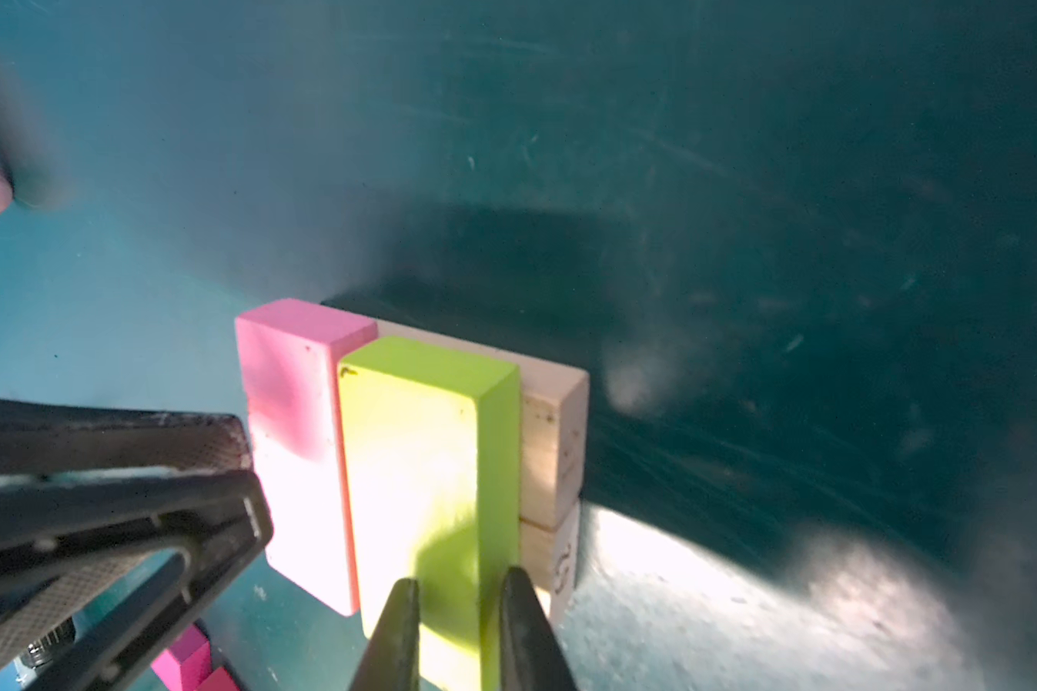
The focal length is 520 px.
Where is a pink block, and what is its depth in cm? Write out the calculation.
Position in the image: (182, 665)
Edges: (166, 686), (210, 647)
Span in the image = √((210 − 166)² + (686 − 647)²) = 59 px
True span ≈ 2.6 cm
Distance from the camera = focal length × true span ÷ span in the image = 520 × 2.6 ÷ 59 = 22.9 cm
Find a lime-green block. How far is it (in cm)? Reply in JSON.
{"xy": [428, 403], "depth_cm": 8.1}
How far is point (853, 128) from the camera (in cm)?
6.7
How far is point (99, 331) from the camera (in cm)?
22.6
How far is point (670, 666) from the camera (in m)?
0.10
